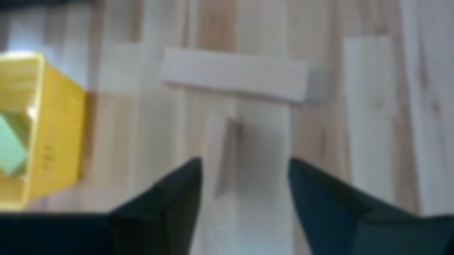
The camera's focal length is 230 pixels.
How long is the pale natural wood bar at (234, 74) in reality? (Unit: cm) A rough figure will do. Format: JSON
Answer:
{"result_cm": 12}
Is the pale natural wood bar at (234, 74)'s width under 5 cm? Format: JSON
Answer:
{"result": true}
